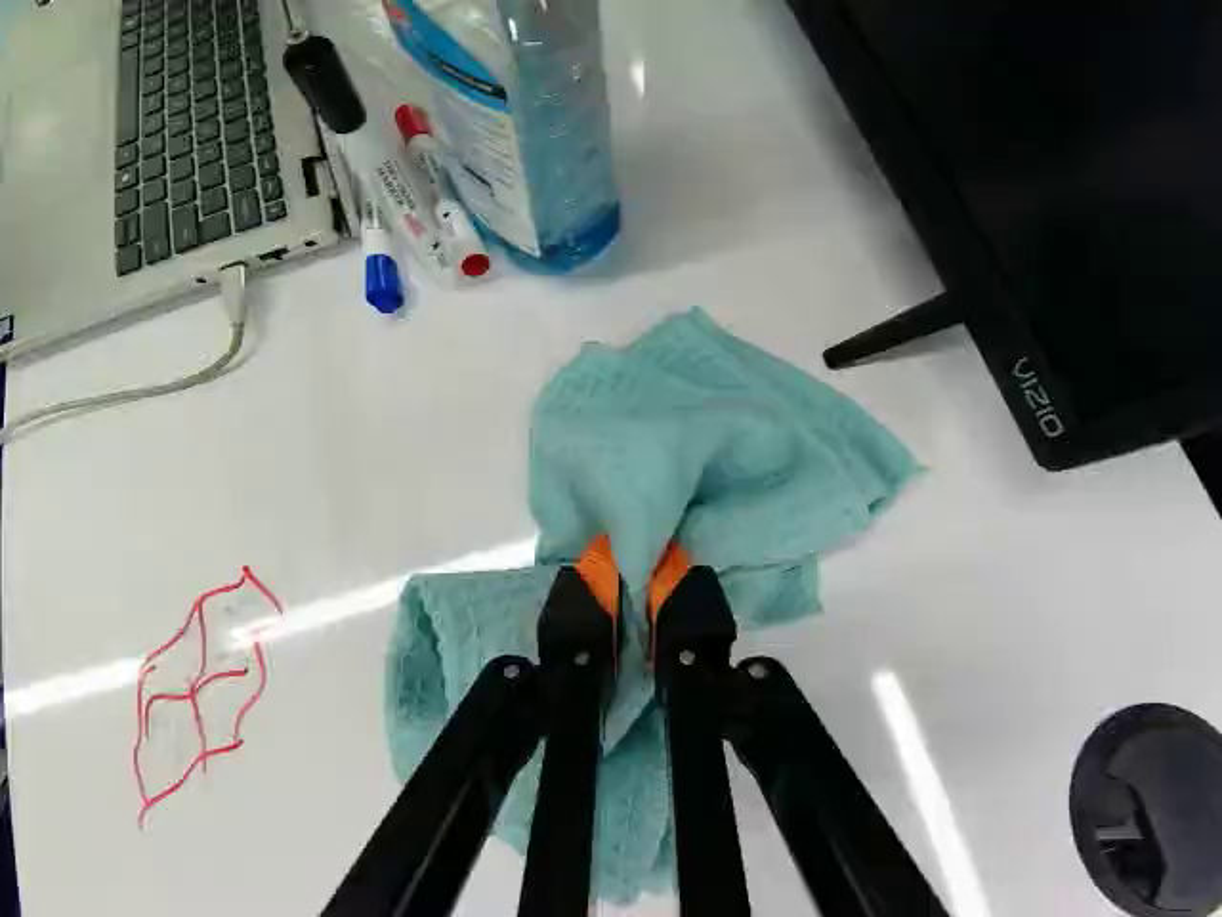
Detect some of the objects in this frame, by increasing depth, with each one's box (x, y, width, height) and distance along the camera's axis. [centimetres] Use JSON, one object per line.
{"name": "black monitor", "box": [790, 0, 432, 468], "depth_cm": 14.6}
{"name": "clear plastic bottle", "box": [386, 0, 235, 273], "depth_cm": 15.9}
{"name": "whiteboard marker", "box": [361, 201, 44, 114], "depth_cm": 23.8}
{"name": "whiteboard marker", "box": [395, 105, 96, 174], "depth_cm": 24.1}
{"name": "white cable", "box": [0, 264, 248, 181], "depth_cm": 24.4}

